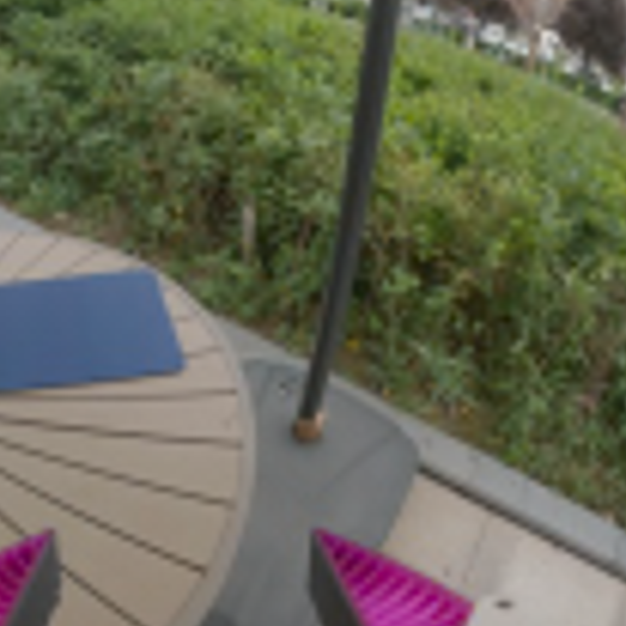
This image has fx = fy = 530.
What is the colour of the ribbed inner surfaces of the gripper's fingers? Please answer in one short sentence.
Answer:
The ribbed inner surfaces are magenta.
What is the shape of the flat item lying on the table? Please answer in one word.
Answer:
Rectangular
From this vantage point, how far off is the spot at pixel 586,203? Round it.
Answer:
4 ft
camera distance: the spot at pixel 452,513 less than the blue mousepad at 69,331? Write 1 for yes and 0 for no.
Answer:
0
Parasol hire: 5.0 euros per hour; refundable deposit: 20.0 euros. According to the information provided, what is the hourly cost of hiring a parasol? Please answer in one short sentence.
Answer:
The hourly cost of hiring a parasol is 5.0 euros.
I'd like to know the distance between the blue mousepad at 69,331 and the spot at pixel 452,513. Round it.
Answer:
4 ft
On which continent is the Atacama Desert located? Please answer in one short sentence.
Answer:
The Atacama Desert is located in South America.
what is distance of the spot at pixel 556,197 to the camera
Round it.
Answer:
4 ft
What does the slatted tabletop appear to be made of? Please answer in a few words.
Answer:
Wood or wood-like planks
